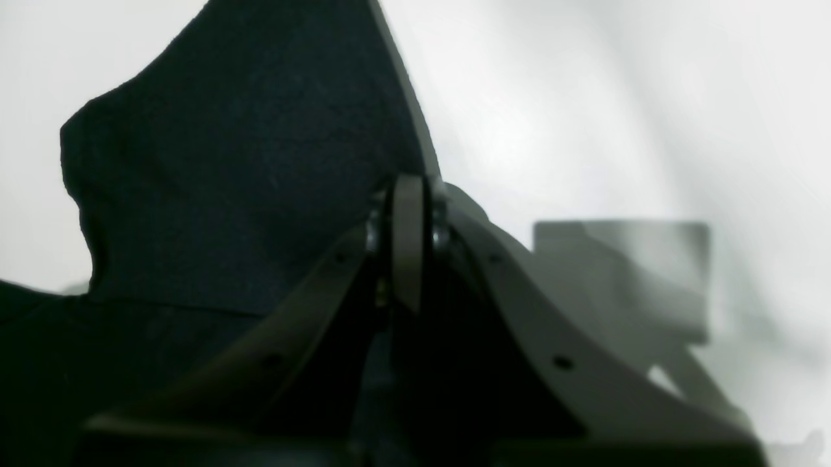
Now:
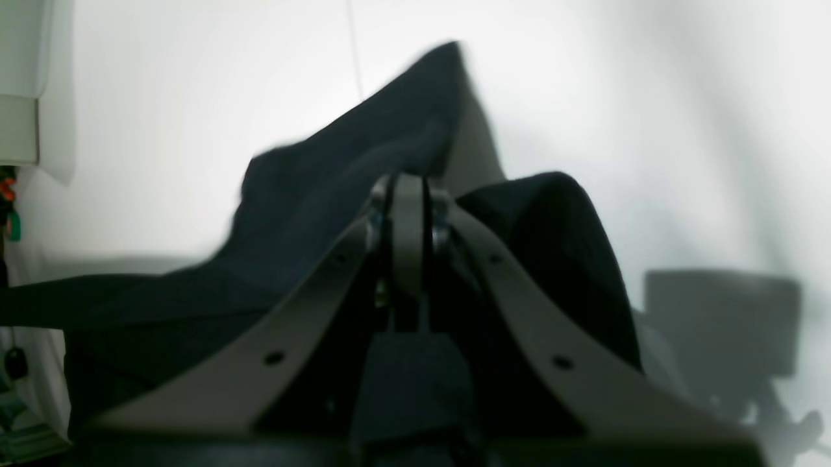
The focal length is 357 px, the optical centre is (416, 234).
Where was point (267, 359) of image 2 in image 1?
on the gripper
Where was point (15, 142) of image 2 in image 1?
out of view
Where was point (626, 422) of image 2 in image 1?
on the gripper
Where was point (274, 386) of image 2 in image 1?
on the gripper
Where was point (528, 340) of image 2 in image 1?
on the gripper
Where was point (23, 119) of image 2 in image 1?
out of view
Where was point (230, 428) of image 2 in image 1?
on the gripper
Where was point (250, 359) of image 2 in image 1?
on the gripper
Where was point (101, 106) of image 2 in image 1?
out of view
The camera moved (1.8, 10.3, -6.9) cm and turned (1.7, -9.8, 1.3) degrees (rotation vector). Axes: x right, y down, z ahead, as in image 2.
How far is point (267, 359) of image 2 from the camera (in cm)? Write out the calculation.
Same point in image 1: it moves with the camera, so can't triangulate
Depth ≈ 5.9 cm
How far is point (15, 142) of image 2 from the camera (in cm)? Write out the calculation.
Same point in image 1: out of view, so can't triangulate
Depth ≈ 49.6 cm
